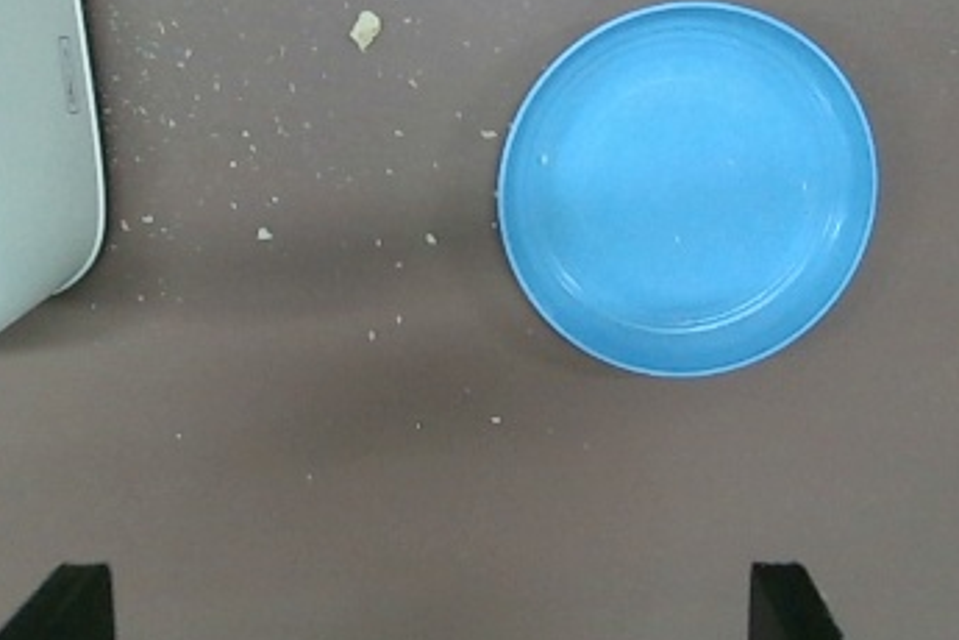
Query: Splitting the image down the middle, would the left piece hold more or less of the blue plate located at <690, 165> than the right piece? Answer in JSON.
Result: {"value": "less"}
Query: Which way, right or left, should the blue plate located at <690, 165> be pushed, as seen from the camera, to bring it to the middle of the picture? Answer in JSON.
Result: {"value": "left"}
